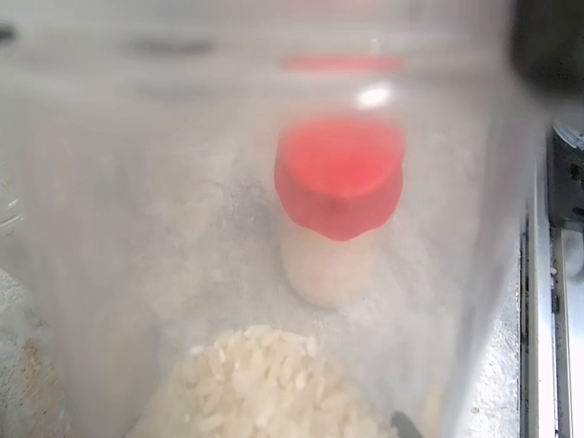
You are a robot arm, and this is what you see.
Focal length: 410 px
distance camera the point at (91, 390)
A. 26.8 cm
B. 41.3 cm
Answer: A. 26.8 cm
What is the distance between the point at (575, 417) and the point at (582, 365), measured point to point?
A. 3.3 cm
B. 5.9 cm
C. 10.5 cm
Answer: A. 3.3 cm
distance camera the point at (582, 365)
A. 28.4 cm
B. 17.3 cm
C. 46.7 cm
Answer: A. 28.4 cm
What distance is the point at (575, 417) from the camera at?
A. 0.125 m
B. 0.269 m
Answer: B. 0.269 m
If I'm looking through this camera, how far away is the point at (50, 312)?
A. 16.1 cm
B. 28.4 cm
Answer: B. 28.4 cm
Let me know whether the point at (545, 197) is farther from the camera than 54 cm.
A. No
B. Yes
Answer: A. No
